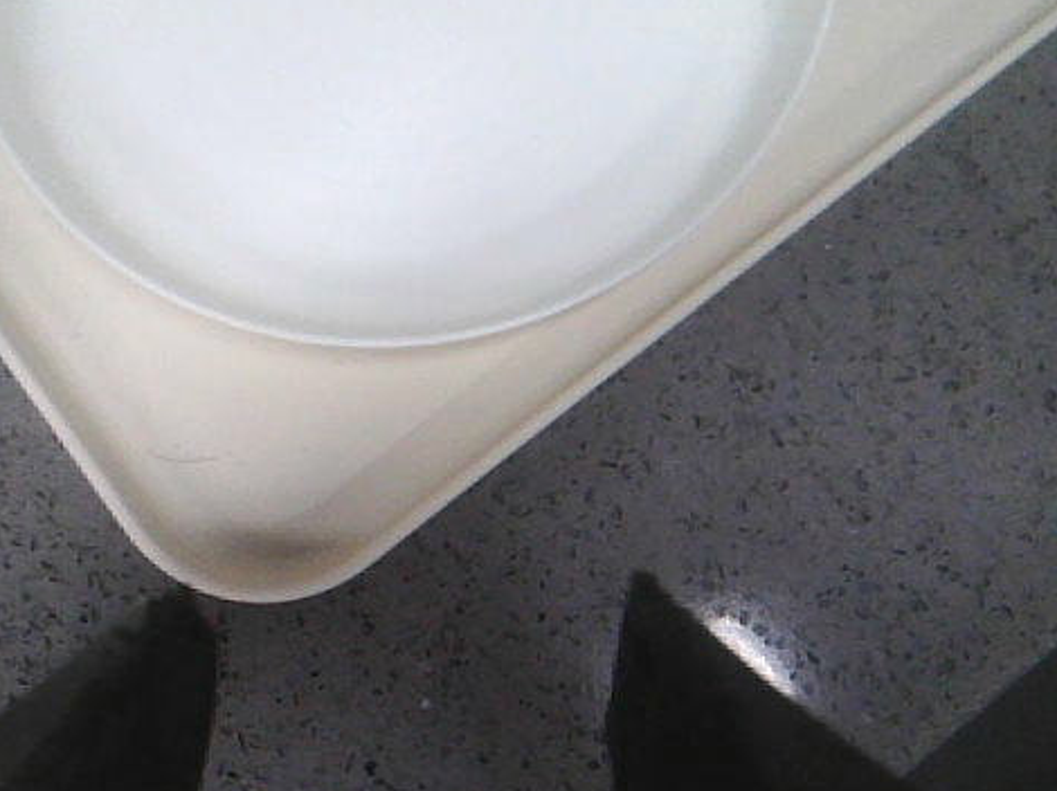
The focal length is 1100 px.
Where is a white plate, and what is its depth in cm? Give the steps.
Location: (354, 140)
Edges: (5, 141), (765, 141)
Size in the image = 765 - 5 = 760 px
Actual size ~ 16.0 cm
Depth = focal length * actual size / size in the image = 1100 * 16.0 / 760 = 23.2 cm
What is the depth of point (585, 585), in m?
0.22
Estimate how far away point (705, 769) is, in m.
0.10
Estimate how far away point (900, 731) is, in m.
0.21
